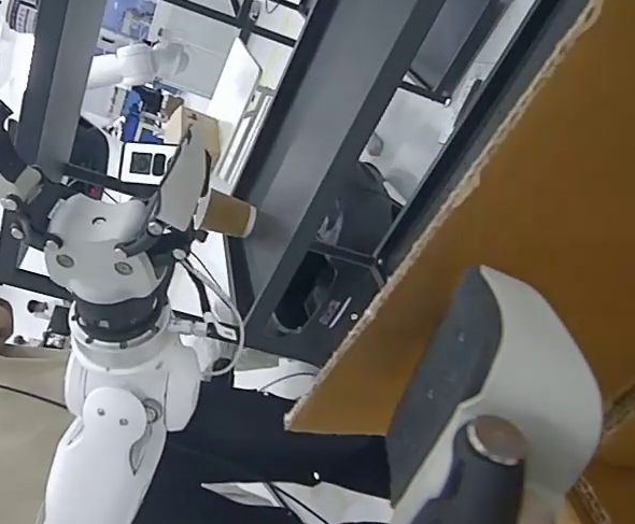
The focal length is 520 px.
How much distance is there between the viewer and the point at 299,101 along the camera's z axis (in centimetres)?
76.7

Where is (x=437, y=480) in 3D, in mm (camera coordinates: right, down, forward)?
(15, 29, 74)

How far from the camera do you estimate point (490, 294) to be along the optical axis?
0.312ft

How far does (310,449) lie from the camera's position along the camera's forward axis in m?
0.89

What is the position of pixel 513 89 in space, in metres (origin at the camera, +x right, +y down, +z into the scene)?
(0.301, -0.264, 0.868)

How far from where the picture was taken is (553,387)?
0.08 meters

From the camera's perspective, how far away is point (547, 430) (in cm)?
8.2

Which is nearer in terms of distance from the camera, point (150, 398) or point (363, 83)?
point (150, 398)

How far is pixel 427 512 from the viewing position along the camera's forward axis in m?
0.07

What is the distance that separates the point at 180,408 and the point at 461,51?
138.3cm

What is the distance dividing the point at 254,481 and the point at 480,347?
2.785 feet

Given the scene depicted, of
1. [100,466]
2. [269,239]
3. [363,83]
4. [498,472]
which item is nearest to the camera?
[498,472]

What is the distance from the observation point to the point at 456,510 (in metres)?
0.07

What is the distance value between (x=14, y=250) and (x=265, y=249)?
1.070 ft

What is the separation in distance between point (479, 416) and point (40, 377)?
725 mm

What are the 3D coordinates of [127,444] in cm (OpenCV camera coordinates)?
(-14.0, 13.9, 37.2)

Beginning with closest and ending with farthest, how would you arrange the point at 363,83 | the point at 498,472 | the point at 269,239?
the point at 498,472 < the point at 363,83 < the point at 269,239

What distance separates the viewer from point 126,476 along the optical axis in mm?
377

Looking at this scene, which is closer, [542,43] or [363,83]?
[363,83]

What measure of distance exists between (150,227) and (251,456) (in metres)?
0.65

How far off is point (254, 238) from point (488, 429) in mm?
716

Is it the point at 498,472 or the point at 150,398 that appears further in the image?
the point at 150,398

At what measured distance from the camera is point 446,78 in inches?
60.35
